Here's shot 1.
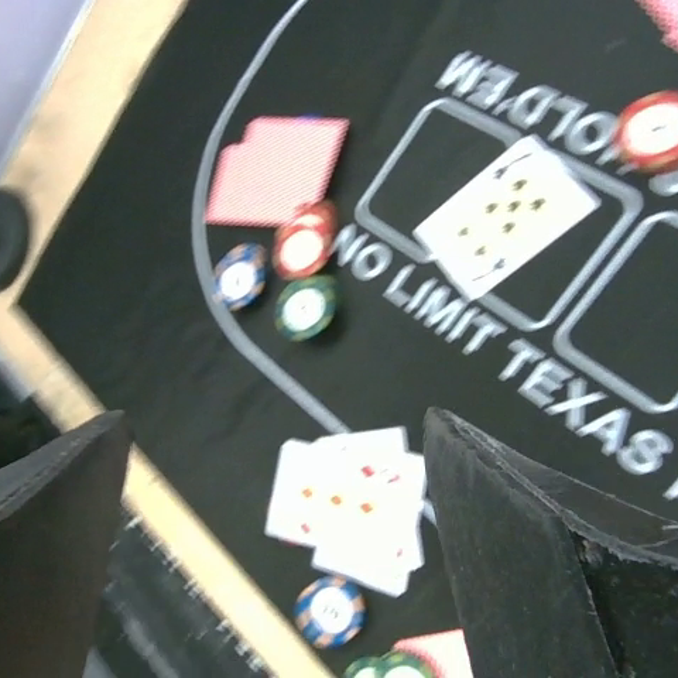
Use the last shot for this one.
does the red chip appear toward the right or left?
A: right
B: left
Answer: A
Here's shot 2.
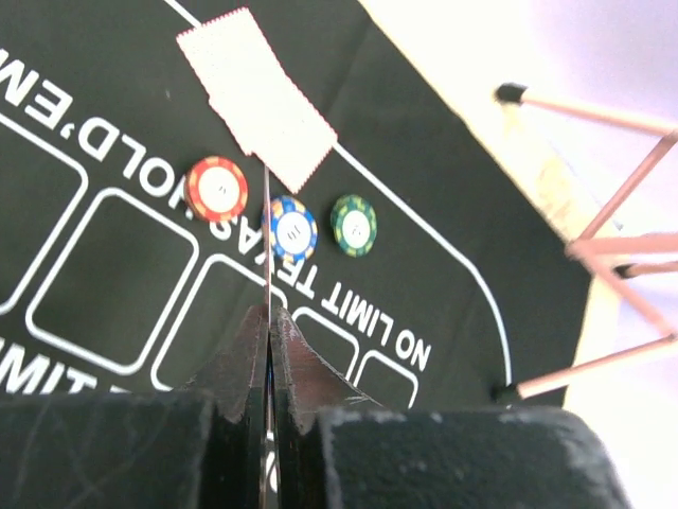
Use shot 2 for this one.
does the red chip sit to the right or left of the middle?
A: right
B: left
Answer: B
